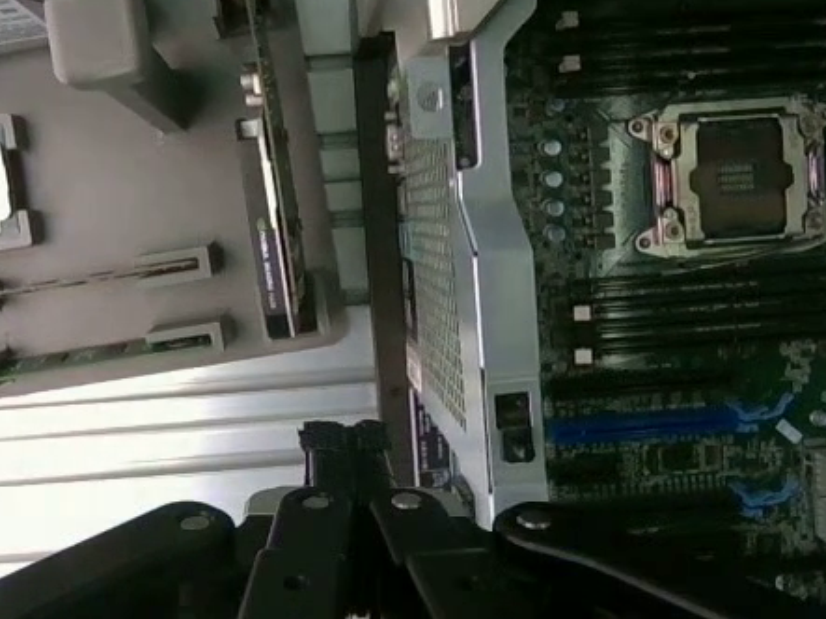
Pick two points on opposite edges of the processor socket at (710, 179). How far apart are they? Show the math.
True size ≈ 8.4 cm
Edge pixels: (651, 183), (822, 172)
Size in the image = √((822 − 651)² + (183 − 172)²) = 171 px
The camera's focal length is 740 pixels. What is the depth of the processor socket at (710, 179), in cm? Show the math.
Distance = focal length × true size / size in the image = 740 × 8.4 / 171 = 36.4 cm
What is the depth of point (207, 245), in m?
0.347
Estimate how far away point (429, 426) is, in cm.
35.8
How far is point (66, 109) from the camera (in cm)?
36.0
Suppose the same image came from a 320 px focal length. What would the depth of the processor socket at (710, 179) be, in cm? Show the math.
Distance = focal length × true size / size in the image = 320 × 8.4 / 171 = 15.7 cm
